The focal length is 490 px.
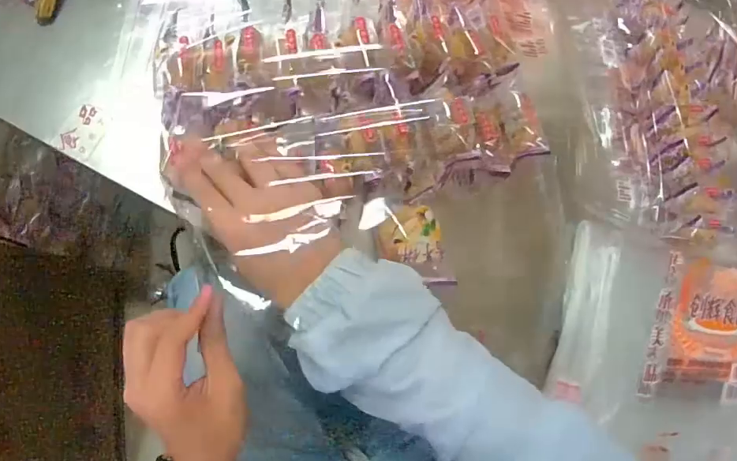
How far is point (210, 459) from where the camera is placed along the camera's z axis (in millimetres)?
293

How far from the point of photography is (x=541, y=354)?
46.5 centimetres

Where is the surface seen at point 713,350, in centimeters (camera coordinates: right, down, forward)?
(42.3, 14.0, 46.6)

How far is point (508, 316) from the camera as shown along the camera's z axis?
1.551 feet

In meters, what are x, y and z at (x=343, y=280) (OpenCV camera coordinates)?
(-0.017, 0.034, 0.326)

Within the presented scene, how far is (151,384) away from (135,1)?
379mm

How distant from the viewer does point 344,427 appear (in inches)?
19.08

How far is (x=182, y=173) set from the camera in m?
0.347

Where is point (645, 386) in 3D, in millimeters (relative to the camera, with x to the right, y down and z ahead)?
(307, 166, 449)

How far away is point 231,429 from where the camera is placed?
0.303m

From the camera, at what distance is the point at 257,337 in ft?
1.625

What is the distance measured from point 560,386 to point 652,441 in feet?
0.539

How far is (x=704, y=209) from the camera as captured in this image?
0.435 metres

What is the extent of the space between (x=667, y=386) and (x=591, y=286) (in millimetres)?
166

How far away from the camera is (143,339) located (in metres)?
0.281
